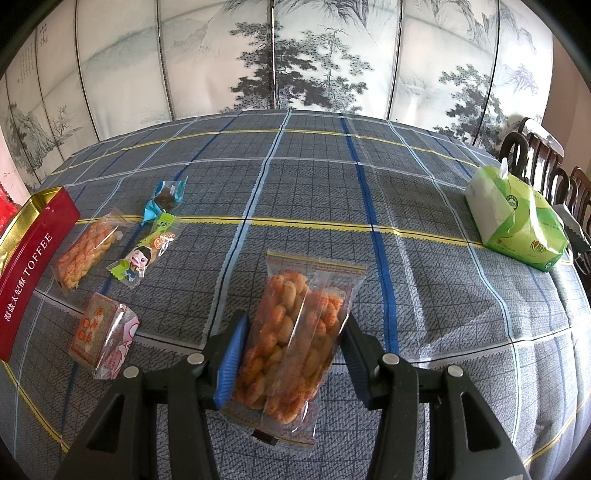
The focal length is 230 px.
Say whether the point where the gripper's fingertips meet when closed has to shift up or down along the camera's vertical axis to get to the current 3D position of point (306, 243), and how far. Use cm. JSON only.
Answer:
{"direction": "up", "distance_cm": 4.5}

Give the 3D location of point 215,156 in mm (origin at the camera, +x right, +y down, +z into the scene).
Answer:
(-98, -128, 262)

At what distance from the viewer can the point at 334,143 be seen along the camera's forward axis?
28.7 cm

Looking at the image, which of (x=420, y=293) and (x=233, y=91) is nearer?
(x=420, y=293)

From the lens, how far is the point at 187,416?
0.049 meters

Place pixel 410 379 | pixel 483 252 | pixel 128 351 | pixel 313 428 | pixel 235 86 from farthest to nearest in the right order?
1. pixel 235 86
2. pixel 483 252
3. pixel 128 351
4. pixel 313 428
5. pixel 410 379

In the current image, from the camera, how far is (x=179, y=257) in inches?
6.17

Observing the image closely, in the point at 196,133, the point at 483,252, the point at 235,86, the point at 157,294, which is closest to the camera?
the point at 157,294

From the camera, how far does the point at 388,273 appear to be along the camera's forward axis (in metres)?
0.147

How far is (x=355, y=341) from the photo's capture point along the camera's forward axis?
3.46 inches

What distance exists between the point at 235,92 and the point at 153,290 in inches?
35.76

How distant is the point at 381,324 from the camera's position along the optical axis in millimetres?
123

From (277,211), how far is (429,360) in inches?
6.29

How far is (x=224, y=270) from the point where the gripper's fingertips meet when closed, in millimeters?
57

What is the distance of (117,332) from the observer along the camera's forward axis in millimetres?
100

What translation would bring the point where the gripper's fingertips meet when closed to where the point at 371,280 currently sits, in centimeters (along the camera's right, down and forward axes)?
(5.2, -2.0, 1.5)

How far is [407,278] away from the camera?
145mm

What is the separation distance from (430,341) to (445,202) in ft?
0.560

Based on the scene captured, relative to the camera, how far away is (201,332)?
0.121 m

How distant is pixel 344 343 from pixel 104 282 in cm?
18.4

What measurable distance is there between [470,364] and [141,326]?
21.3cm

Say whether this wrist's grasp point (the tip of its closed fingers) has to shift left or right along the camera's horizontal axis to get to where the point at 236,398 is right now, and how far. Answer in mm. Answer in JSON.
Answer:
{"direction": "left", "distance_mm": 27}

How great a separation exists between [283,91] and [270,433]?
37.81 inches

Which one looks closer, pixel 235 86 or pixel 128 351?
pixel 128 351

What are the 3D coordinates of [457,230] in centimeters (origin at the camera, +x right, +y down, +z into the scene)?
(16.3, -2.5, 17.9)

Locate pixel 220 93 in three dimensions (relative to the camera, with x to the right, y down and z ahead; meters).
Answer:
(-0.293, -0.668, 0.731)

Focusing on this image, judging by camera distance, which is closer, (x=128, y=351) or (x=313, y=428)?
(x=313, y=428)
